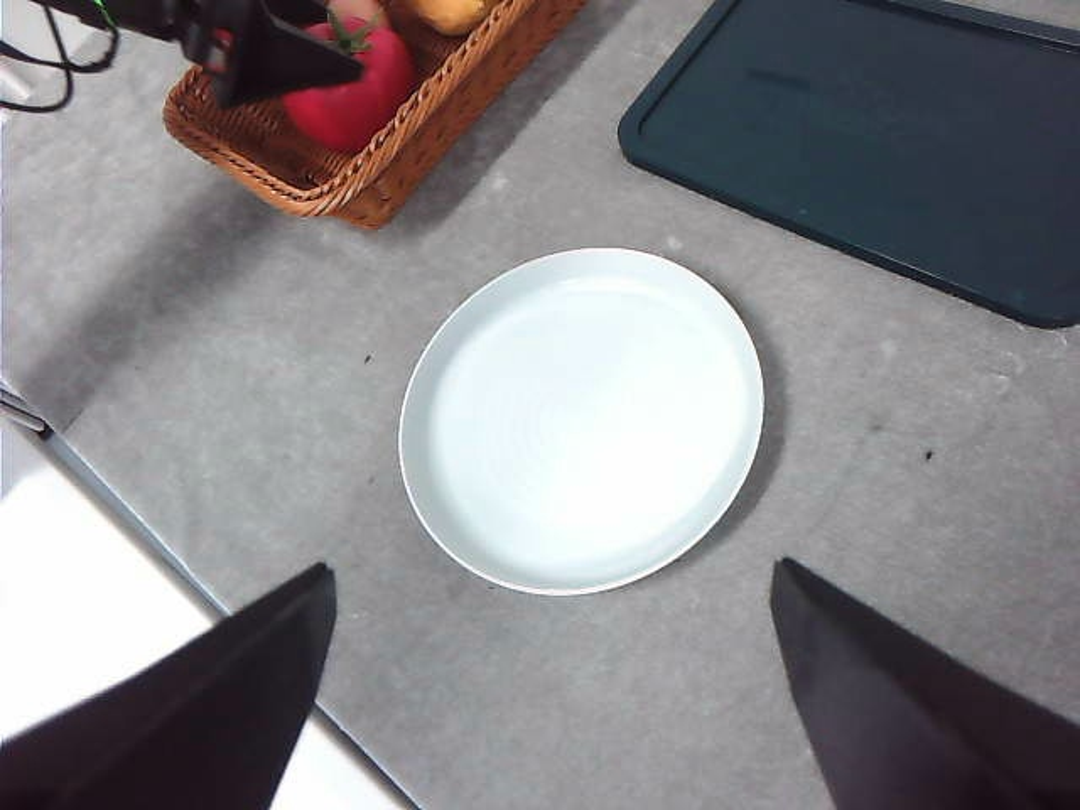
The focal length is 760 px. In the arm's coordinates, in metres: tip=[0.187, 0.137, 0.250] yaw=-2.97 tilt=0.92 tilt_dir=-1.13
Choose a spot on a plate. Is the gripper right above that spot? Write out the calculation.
Plate: at (583, 421)
Where the gripper would land: (730, 734)
Gap right in the image ≈ -0.057 m
Gap up in the image ≈ 0.146 m
Image right, in the arm's axes = (cos(yaw), sin(yaw)) = (cos(-2.97), sin(-2.97)) = (-0.985, -0.171)
Image up, in the arm's axes = (-sin(yaw), cos(yaw)) = (0.171, -0.985)
Move = gap right · image right + gap up · image up = -0.057 · (-0.985, -0.171) + 0.146 · (0.171, -0.985) = (0.081, -0.134) m
Goal = tip + move = (0.187, 0.137) + (0.081, -0.134) = (0.268, 0.003) m
Length of the move = √(0.081² + (-0.134)²) = 0.157 m
Lined up (within 0.02 m)? 0.157 ≥ 0.02, so no
